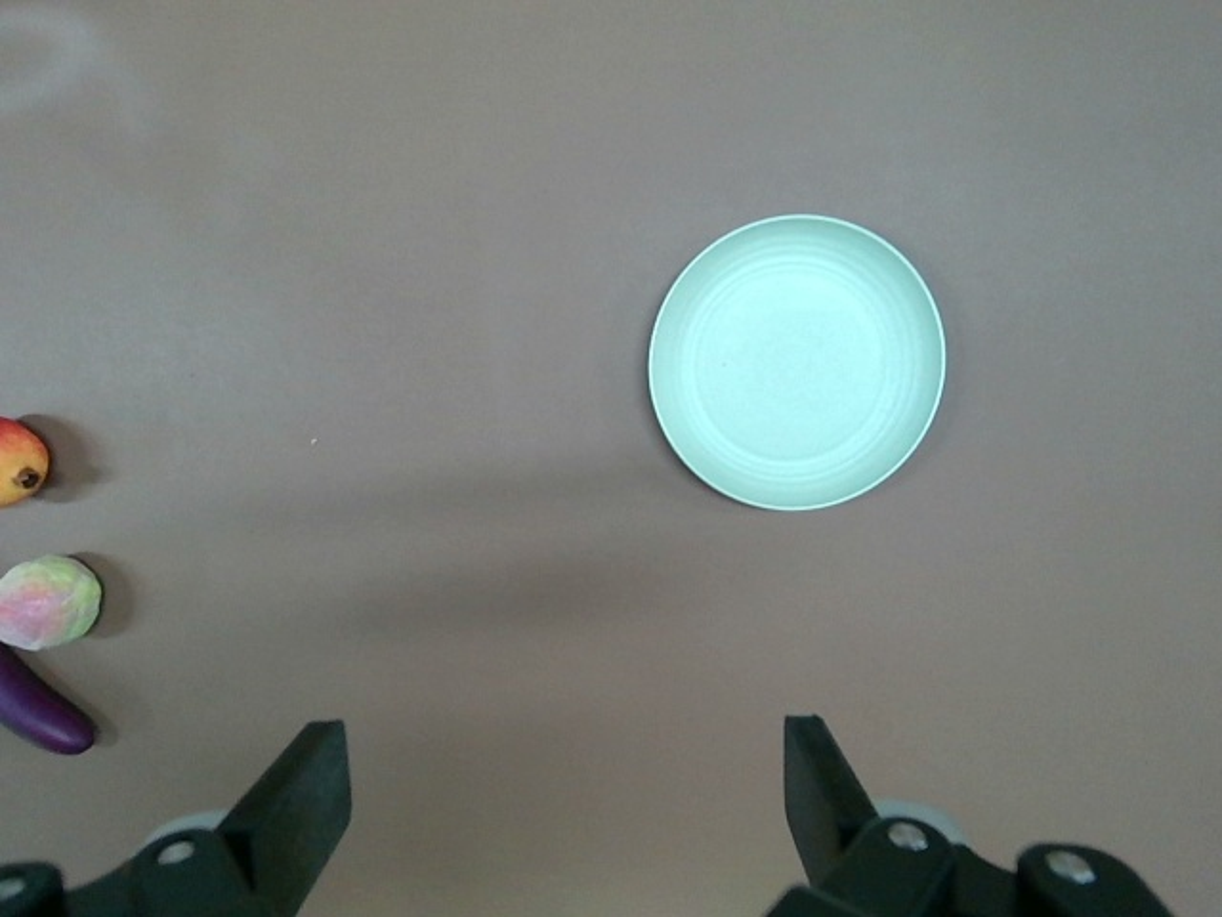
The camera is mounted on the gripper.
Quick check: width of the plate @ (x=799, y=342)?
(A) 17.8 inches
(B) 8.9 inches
(B) 8.9 inches
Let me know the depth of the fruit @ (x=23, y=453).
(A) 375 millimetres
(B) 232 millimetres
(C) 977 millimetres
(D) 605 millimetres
(D) 605 millimetres
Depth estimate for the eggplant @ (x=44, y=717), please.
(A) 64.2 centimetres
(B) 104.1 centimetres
(A) 64.2 centimetres
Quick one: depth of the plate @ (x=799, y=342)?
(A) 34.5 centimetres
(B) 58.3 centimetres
(B) 58.3 centimetres
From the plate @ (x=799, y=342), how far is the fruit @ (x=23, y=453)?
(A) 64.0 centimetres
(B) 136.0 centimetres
(A) 64.0 centimetres
